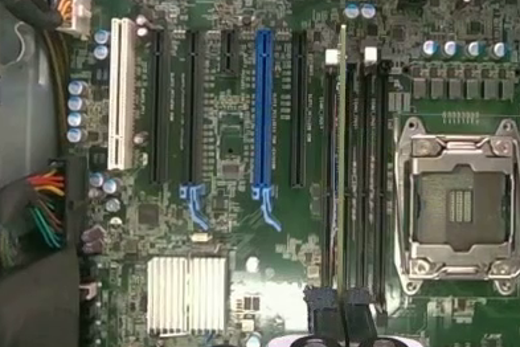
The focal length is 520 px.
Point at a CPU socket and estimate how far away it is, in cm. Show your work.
Pixel: (462, 220)
Edges: (463, 135), (463, 278)
Apparent size = 278 - 135 = 143 px
Actual size ≈ 8.3 cm
Distance = focal length · actual size / apparent size = 520 · 8.3 / 143 = 30.2 cm
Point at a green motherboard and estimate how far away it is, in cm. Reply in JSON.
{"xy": [364, 58], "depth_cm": 29.6}
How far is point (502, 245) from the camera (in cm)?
30.1
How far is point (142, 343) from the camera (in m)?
0.303
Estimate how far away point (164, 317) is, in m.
0.294
